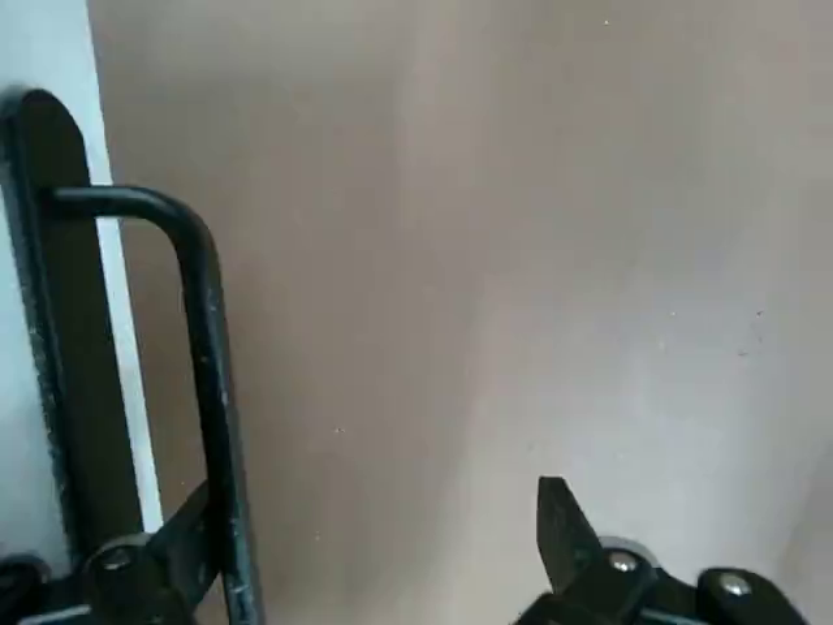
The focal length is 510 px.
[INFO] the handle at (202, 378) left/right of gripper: left
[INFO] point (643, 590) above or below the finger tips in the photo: below
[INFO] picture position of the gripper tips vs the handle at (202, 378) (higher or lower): lower
